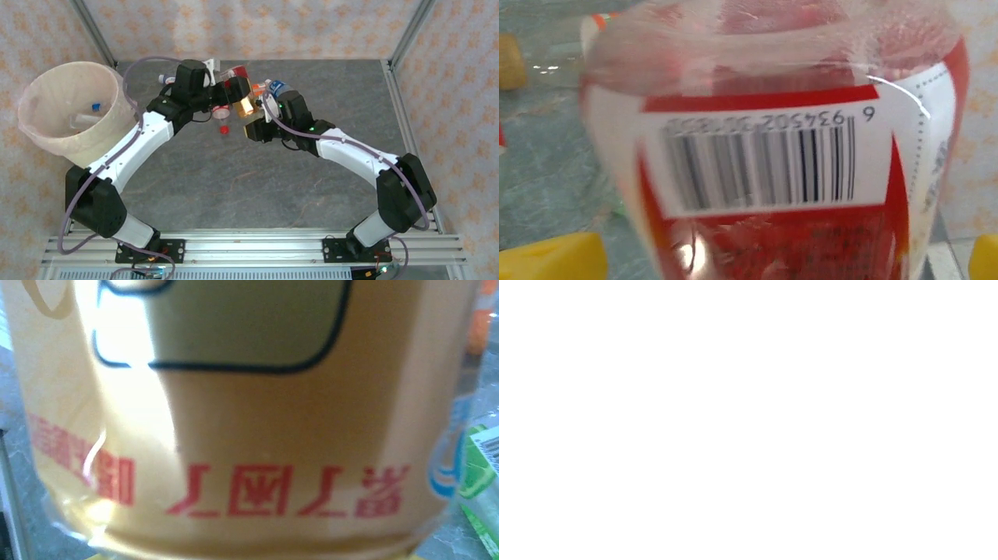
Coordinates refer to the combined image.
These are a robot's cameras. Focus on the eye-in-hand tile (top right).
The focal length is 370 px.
**Question:** How far away from the viewer does the tan cap seen at (x=503, y=61) sit?
Options: 25 cm | 16 cm
**Answer:** 25 cm

**Question:** Is the tan cap seen at (x=503, y=61) positioned to the left or right of the gripper in this frame?
Options: left | right
**Answer:** left

